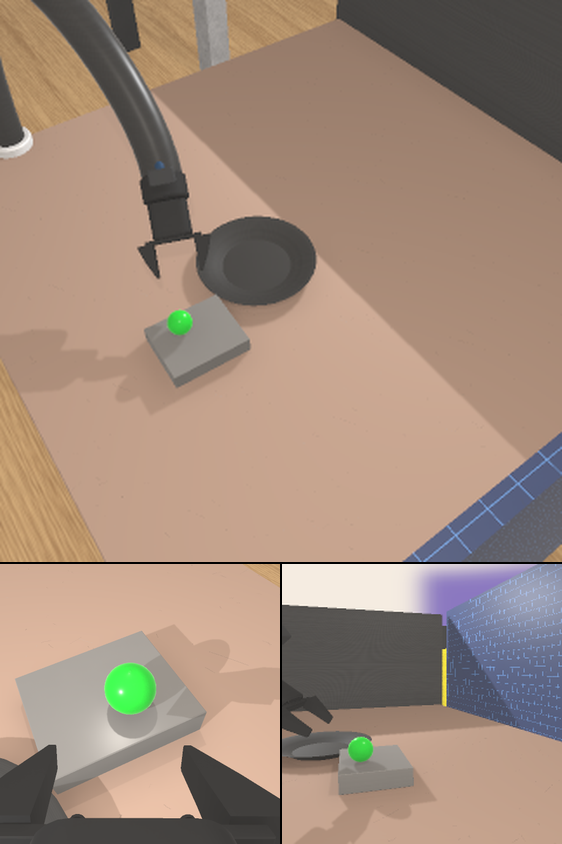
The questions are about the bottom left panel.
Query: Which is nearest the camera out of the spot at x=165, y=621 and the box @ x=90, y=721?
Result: The box @ x=90, y=721
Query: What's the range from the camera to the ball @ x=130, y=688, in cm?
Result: Roughly 19.4 cm
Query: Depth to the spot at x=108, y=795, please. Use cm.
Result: Roughly 21.7 cm
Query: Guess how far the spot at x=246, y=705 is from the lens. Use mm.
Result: Roughly 268 mm
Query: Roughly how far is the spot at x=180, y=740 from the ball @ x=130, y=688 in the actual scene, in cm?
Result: Roughly 7.9 cm
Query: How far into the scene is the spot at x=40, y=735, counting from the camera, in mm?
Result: Roughly 212 mm
